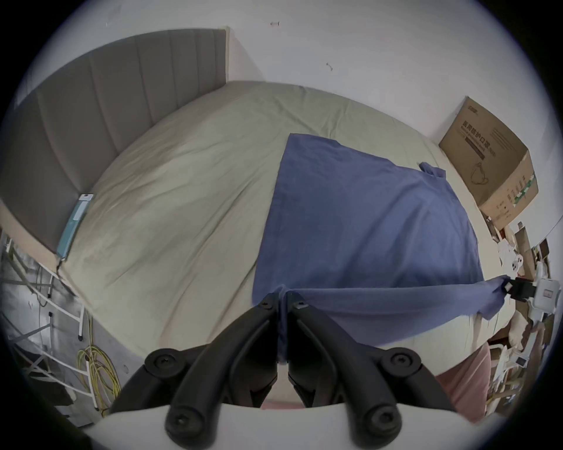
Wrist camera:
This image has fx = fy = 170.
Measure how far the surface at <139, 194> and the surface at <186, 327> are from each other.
24.5 cm
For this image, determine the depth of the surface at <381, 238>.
24.3 cm
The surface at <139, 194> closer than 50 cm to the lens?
Yes
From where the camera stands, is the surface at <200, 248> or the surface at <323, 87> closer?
The surface at <200, 248>
